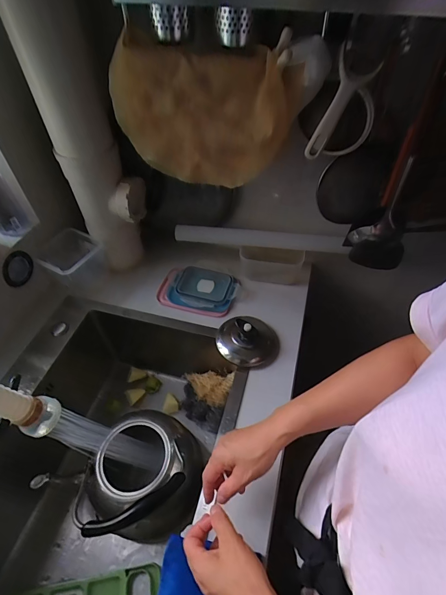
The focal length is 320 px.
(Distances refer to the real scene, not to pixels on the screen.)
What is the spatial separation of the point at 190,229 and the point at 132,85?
31.3 cm

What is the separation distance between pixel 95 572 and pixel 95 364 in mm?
500

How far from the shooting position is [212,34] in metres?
0.433

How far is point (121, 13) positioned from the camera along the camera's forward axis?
0.438 metres

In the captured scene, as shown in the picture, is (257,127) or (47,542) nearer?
(257,127)

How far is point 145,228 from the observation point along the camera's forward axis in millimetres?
824

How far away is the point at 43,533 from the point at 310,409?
1.968ft

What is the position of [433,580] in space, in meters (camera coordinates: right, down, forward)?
(0.137, 0.184, 0.209)

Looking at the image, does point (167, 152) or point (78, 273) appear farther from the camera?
point (78, 273)

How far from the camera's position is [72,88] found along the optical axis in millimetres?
539

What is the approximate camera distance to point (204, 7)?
409 millimetres

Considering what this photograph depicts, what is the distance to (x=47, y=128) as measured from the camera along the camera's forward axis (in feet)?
1.876

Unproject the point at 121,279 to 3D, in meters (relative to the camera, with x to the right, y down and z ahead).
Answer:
(-0.244, -0.042, 0.772)

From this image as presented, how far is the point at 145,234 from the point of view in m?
0.841

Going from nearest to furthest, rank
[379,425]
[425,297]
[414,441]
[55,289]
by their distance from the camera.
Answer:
[414,441], [379,425], [425,297], [55,289]

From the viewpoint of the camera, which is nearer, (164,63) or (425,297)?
(425,297)

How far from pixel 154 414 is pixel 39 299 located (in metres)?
0.394

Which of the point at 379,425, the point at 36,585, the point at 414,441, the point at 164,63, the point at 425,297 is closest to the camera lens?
the point at 414,441

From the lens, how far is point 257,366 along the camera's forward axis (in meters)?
0.627

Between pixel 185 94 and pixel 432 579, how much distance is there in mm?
574

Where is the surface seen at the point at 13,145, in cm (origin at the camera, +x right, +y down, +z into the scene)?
(-37.9, -27.5, 58.2)

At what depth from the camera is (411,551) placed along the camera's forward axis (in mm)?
233

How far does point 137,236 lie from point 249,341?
35.5 centimetres
